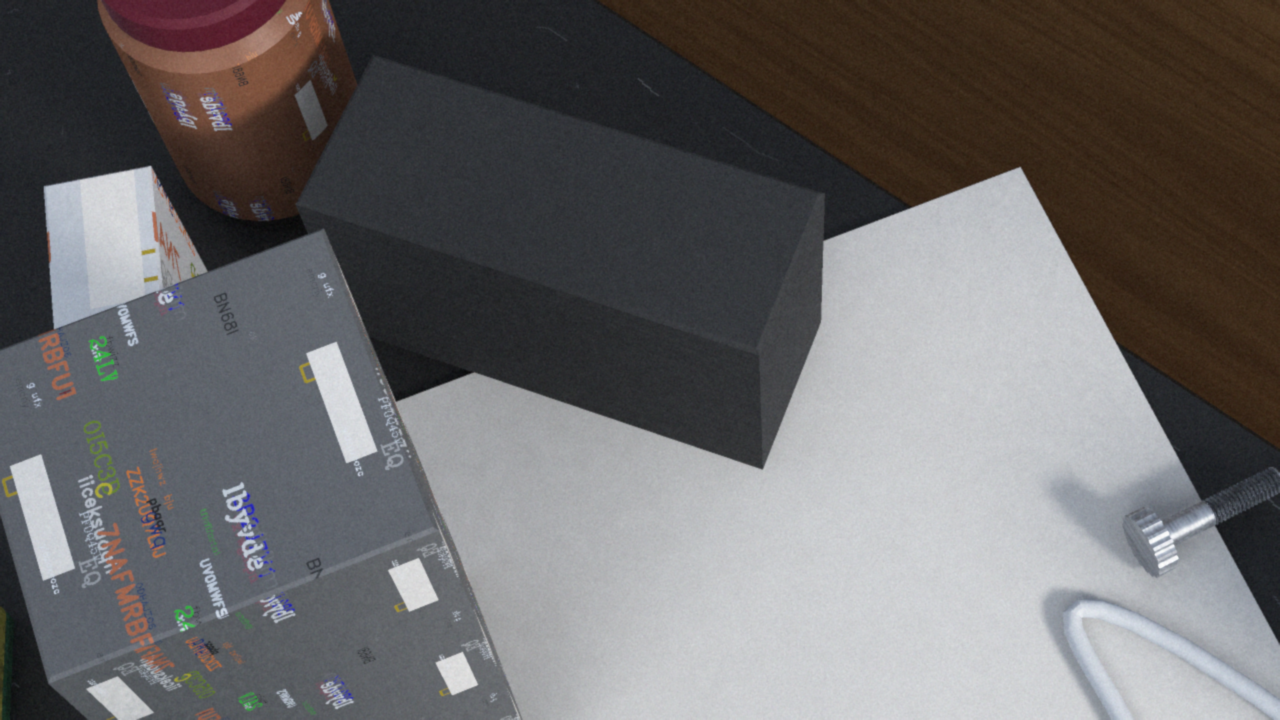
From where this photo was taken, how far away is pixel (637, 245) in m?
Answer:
Pixel (637, 245) is at a depth of 0.569 meters.
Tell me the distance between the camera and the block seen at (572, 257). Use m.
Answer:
The block seen at (572, 257) lies at roughly 0.569 meters from the camera.
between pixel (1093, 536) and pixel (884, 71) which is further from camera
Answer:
Of pixel (1093, 536) and pixel (884, 71), the more remote from the camera is pixel (884, 71).
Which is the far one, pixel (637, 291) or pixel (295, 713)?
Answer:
Comparing pixel (295, 713) and pixel (637, 291), the more distant object is pixel (637, 291).
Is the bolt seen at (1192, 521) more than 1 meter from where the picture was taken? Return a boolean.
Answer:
False
